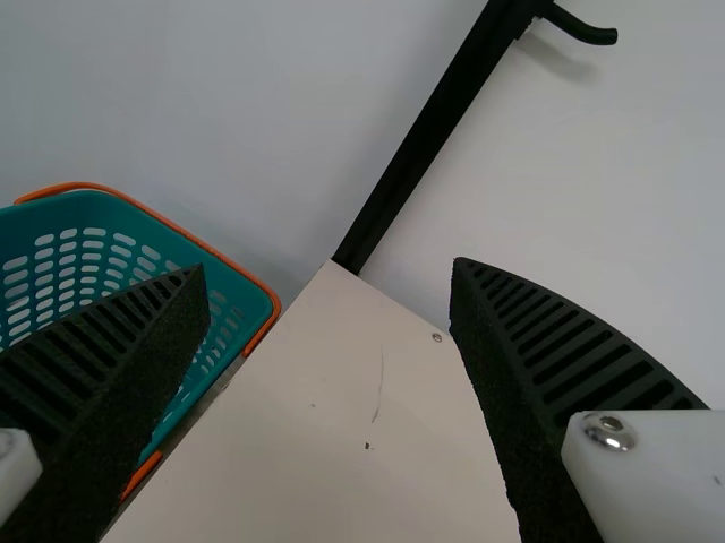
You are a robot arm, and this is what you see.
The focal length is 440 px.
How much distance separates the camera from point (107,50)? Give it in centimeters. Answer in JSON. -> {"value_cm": 59.5}
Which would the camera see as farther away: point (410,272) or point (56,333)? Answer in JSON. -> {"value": "point (410,272)"}
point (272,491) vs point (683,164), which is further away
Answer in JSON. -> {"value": "point (683,164)"}
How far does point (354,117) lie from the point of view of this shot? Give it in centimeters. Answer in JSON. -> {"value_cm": 55.1}
